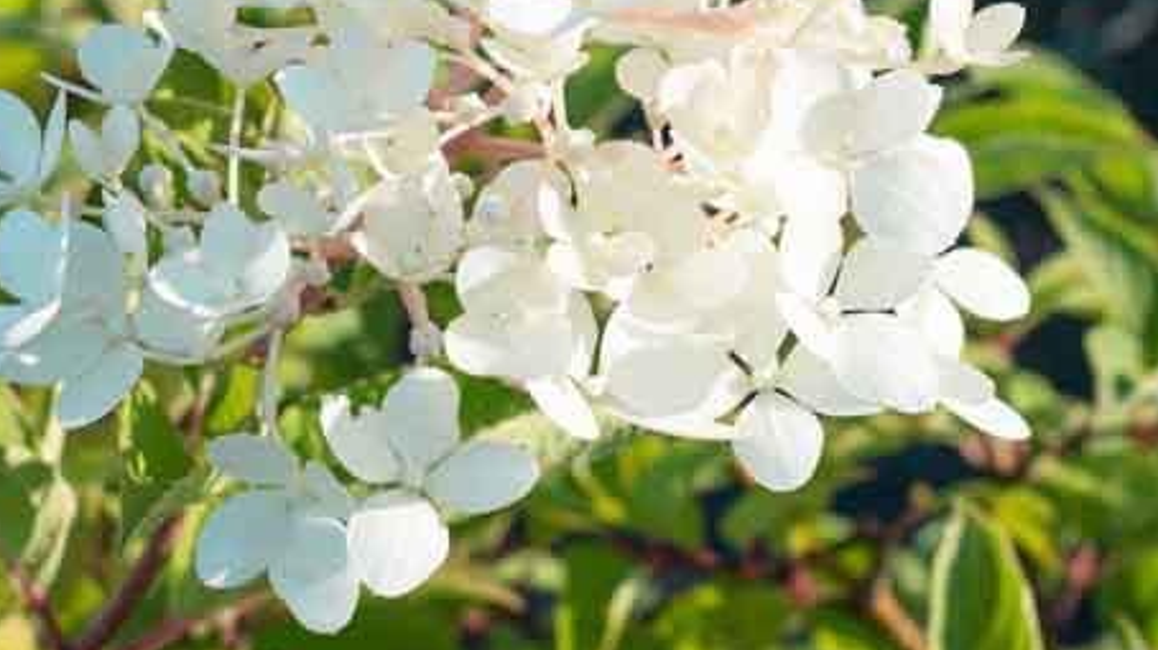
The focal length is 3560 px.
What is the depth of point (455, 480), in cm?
46.3
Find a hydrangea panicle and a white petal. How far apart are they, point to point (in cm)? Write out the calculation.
Hydrangea panicle: at (483, 133), depth ~ 49.2 cm
White petal: at (914, 195), depth ~ 46.6 cm
Gap in the image plane ~ 5.8 cm
Depth gap = 49.2 - 46.6 = 2.6 cm
Total distance = sqrt(gap in the image plane**2 + depth gap**2) = sqrt(5.8**2 + 2.6**2) = 6.4 cm
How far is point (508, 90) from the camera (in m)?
0.471
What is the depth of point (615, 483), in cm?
66.7
